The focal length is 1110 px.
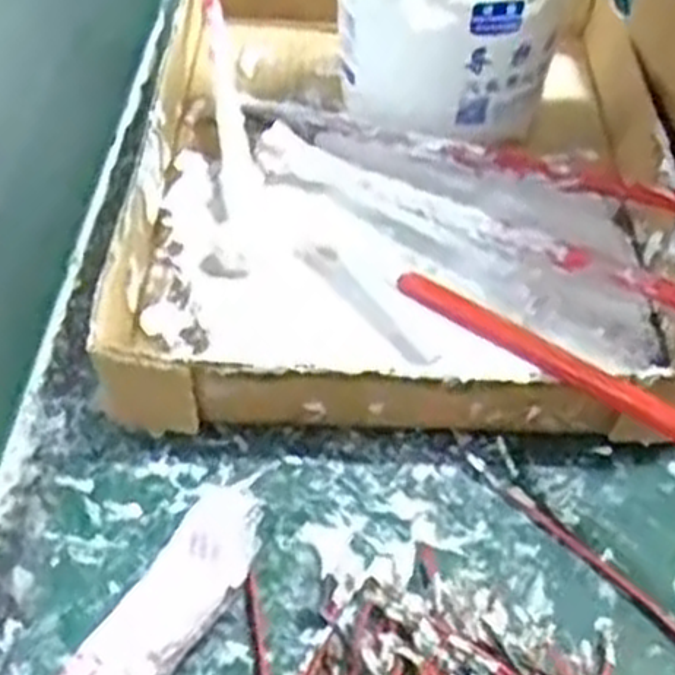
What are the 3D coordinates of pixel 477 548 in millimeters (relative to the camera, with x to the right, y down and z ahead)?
(49, 74, 385)

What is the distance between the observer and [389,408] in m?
0.412

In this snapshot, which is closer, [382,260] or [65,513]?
[65,513]

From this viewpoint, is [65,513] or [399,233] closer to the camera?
[65,513]

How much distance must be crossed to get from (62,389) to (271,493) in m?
0.099

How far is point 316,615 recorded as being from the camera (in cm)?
36.2

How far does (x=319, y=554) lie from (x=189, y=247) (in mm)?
170

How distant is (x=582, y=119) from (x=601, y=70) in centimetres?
4.0

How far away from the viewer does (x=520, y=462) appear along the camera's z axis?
1.348 ft

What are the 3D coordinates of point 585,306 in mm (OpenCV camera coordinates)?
(107, -14, 473)

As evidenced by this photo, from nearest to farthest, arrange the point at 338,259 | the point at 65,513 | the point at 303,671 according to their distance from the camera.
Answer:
the point at 303,671 → the point at 65,513 → the point at 338,259

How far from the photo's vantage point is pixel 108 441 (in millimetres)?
417

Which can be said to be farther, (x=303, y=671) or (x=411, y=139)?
(x=411, y=139)

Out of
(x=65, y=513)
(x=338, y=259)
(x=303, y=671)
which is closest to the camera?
(x=303, y=671)

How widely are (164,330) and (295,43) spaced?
0.823 feet

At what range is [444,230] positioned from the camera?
0.492 m

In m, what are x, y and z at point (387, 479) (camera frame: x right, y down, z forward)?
(0.019, 0.052, 0.406)

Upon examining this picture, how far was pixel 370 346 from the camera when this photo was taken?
0.454m

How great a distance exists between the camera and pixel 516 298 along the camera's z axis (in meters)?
0.479

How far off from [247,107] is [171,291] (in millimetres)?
129

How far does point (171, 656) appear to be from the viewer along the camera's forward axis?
0.339m

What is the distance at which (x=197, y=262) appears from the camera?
48.5 cm

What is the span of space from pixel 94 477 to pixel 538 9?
29.7 cm
